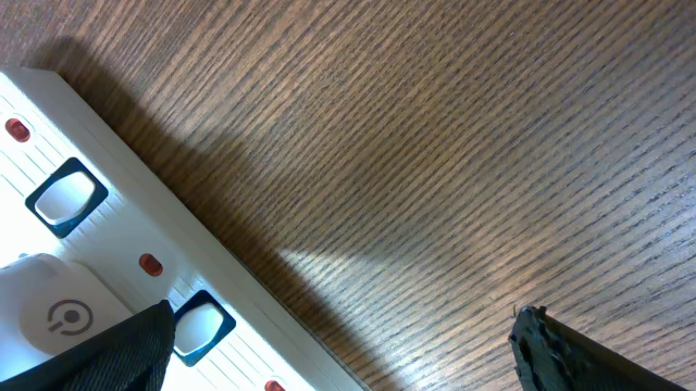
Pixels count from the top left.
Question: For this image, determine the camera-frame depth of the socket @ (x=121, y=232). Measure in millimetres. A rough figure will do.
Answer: 104 mm

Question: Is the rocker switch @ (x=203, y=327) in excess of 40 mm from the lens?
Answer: yes

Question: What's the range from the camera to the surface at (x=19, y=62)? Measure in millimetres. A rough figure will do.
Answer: 122 mm

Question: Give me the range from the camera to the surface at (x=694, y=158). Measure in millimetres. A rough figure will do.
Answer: 90 mm

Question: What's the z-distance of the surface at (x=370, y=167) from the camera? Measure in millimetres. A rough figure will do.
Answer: 107 mm

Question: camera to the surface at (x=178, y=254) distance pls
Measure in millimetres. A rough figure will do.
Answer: 106 mm

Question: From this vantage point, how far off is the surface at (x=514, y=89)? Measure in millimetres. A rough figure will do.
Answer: 95 mm

